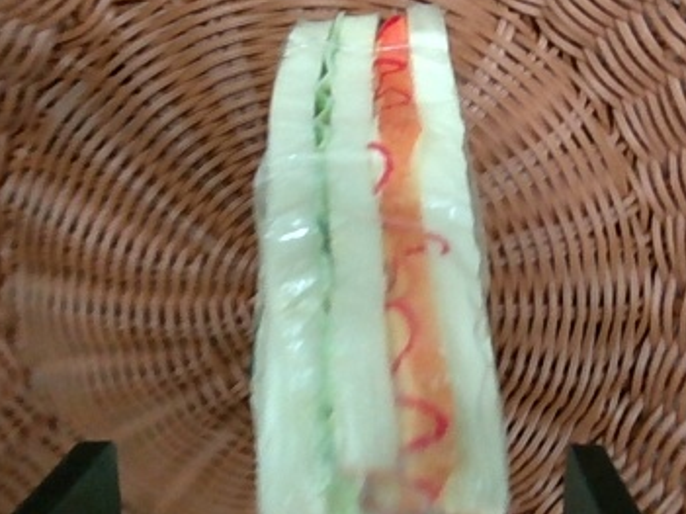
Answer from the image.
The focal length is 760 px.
Depth check: which is nearer the camera, the surface at (524, 0) or the surface at (260, 387)?

surface at (260, 387)

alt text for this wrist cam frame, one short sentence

A plastic-wrapped sandwich with green and orange fillings lies on brown wicker between two dark gripper tips.

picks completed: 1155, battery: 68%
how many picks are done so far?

1155 picks have been completed.

Determine whether the sandwich near (376, 301) or the surface at (67, 34) is closer to the camera.

sandwich near (376, 301)

What's the distance to the surface at (481, 77) from the camera position, in inches?

9.2

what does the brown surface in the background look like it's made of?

It looks like woven wicker or rattan, or a plastic imitation of it.

dist the sandwich near (376, 301) to the surface at (49, 411), in inches?

6.3

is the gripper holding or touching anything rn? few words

Nothing, the jaws are open.

